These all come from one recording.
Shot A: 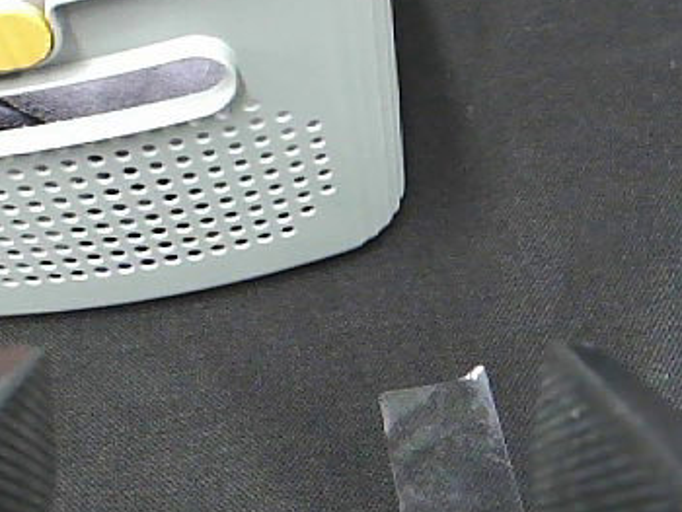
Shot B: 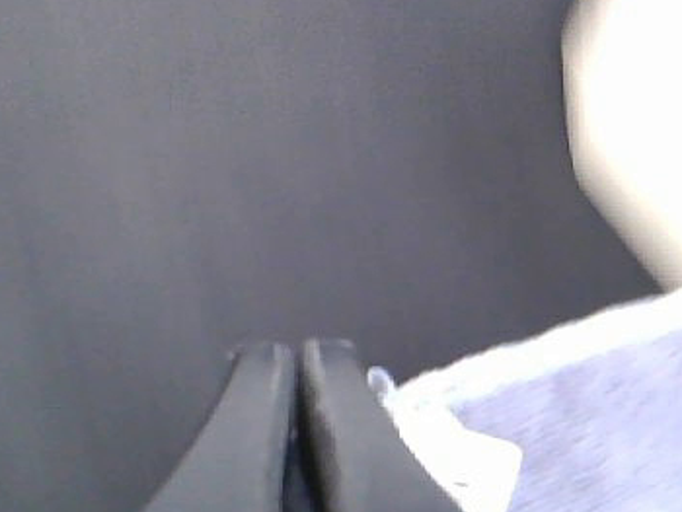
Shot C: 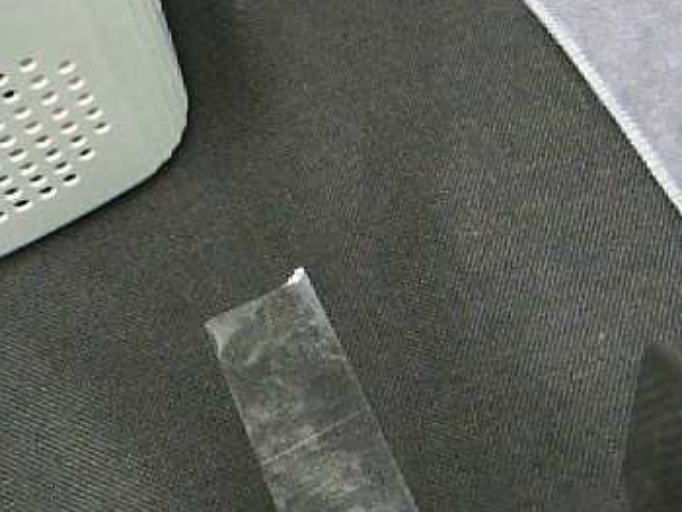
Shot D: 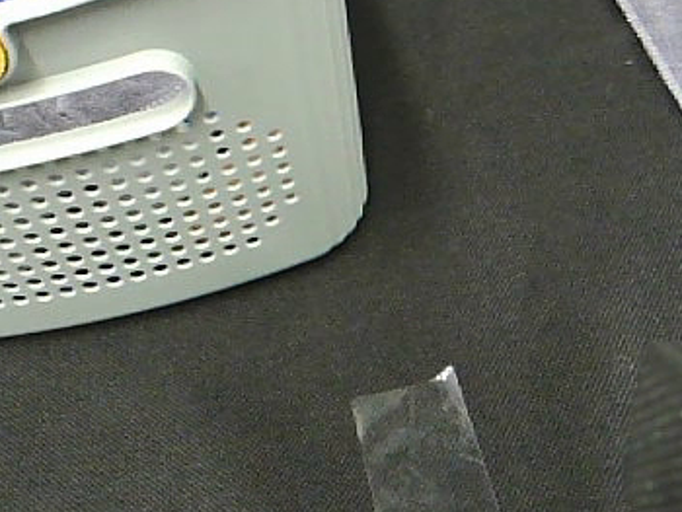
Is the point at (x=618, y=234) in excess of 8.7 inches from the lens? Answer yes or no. yes
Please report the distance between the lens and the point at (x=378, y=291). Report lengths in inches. 17.1
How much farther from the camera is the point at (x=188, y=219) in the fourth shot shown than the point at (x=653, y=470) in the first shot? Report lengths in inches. 11.7
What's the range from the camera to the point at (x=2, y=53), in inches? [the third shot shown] 11.9
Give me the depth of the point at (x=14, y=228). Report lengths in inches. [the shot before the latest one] 15.0
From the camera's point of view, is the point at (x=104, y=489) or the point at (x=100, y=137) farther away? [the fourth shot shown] point at (x=104, y=489)
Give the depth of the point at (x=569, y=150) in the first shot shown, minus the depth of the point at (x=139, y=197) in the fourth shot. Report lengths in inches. 3.6
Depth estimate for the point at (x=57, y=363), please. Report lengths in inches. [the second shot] 18.6
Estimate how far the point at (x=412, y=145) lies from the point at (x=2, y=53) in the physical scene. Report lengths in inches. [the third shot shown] 6.9
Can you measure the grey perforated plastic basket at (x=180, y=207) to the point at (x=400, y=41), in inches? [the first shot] 7.6
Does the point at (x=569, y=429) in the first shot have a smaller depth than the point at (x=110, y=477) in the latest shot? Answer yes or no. yes
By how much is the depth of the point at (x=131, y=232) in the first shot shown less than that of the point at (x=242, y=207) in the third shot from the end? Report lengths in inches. 5.3
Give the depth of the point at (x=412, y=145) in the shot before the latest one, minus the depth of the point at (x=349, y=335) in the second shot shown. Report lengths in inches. -3.9
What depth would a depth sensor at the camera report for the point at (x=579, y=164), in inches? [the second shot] 23.1
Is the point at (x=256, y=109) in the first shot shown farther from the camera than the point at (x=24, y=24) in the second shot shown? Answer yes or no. no
